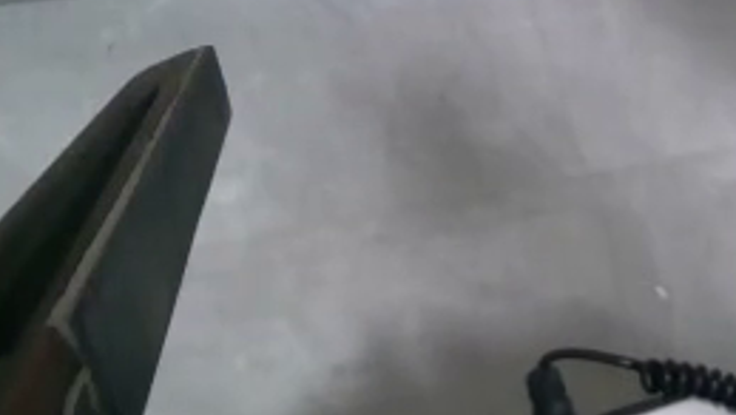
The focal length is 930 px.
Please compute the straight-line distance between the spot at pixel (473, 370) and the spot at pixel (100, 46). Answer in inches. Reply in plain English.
The distance from the spot at pixel (473, 370) to the spot at pixel (100, 46) is 18.1 in.
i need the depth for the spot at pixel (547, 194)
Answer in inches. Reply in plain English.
In camera coordinates, the spot at pixel (547, 194) has a depth of 35.0 in.
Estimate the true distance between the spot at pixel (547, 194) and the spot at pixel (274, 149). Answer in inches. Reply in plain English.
In the real scene, the spot at pixel (547, 194) and the spot at pixel (274, 149) are separated by 10.3 in, point to point.
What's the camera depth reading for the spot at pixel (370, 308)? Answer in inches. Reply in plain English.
The spot at pixel (370, 308) is at a depth of 33.1 in.
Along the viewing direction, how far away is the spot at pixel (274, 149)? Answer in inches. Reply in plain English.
The range from the camera to the spot at pixel (274, 149) is 34.9 in.
